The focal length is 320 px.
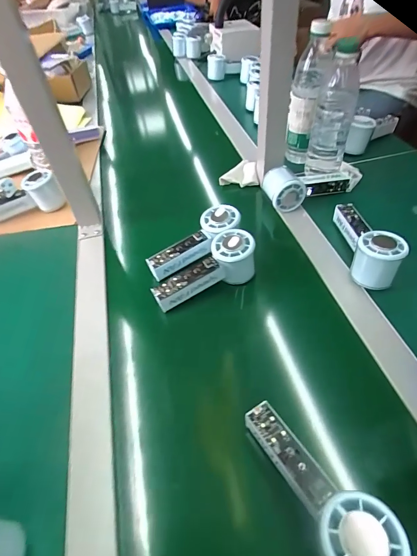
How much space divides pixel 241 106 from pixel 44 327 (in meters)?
0.790

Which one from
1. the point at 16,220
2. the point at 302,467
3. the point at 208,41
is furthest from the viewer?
the point at 208,41

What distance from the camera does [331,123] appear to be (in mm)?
507

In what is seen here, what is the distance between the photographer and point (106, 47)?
6.731 ft

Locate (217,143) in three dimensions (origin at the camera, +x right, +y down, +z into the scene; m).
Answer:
(0.030, -0.465, 1.113)

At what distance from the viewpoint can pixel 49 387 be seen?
1.982ft

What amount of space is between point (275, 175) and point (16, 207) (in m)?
0.456

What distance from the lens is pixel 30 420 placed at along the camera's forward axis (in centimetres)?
58.6

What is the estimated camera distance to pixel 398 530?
0.225 meters

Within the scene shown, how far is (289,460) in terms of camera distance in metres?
0.278

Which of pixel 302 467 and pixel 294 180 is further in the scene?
pixel 294 180

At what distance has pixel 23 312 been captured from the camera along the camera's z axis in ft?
1.933

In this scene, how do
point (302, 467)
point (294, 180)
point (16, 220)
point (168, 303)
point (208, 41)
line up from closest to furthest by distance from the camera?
point (302, 467), point (168, 303), point (294, 180), point (16, 220), point (208, 41)

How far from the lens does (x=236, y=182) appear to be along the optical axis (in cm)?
61.1

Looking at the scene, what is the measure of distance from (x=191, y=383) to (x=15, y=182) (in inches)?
30.62

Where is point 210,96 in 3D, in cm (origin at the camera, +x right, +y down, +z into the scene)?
(0.5, -53.3, 94.8)

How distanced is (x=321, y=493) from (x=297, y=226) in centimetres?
40.2

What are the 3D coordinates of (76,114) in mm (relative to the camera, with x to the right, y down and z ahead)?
(-361, -446, 882)

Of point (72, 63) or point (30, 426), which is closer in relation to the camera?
point (30, 426)

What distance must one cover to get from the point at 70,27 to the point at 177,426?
170.5 centimetres

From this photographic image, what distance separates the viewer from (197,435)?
3.335 ft

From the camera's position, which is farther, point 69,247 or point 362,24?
point 362,24

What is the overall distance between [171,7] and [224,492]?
1.962 meters
